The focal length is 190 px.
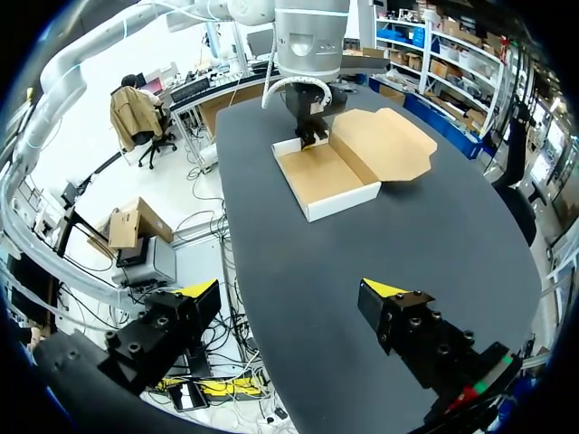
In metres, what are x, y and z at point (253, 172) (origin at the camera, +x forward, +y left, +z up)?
(0.400, 0.082, 0.098)

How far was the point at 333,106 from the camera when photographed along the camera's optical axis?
30.1 centimetres

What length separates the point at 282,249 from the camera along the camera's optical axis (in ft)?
0.951

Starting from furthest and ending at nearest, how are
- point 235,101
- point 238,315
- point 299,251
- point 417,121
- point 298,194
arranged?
1. point 235,101
2. point 238,315
3. point 417,121
4. point 298,194
5. point 299,251

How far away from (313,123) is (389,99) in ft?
1.874

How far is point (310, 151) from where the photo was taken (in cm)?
42.2

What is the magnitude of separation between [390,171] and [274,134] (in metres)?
0.324

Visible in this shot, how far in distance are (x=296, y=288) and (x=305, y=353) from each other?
0.308 feet

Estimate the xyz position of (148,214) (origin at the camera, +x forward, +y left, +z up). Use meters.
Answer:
(0.984, 0.925, 0.017)

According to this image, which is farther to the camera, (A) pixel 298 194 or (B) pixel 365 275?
(A) pixel 298 194

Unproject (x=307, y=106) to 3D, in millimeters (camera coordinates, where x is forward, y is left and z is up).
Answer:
(283, -26, 188)

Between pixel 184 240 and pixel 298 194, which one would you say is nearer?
pixel 298 194

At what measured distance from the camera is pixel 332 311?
8.98 inches

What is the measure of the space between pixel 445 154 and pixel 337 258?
0.470m

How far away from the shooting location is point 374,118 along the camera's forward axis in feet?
1.261

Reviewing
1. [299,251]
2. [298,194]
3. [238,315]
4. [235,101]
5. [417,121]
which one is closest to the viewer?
[299,251]

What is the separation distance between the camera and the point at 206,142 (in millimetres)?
1864

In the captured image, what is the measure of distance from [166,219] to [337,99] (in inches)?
61.93

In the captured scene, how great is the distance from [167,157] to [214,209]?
1.320 m

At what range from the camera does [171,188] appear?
1.572 meters

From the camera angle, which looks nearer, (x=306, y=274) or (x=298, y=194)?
(x=306, y=274)

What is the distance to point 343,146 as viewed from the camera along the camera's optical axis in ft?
1.232

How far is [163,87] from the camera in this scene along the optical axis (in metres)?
1.912
